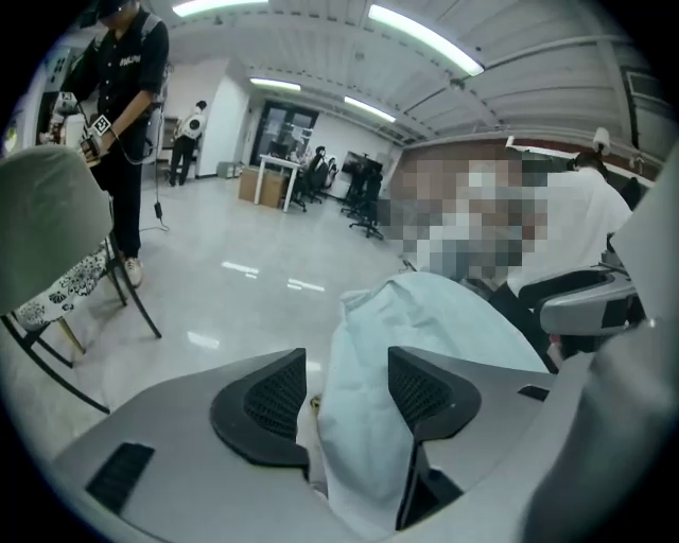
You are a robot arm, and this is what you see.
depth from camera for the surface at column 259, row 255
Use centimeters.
124.6 cm
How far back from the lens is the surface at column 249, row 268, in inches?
42.4 in
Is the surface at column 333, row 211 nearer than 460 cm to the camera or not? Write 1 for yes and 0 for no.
1
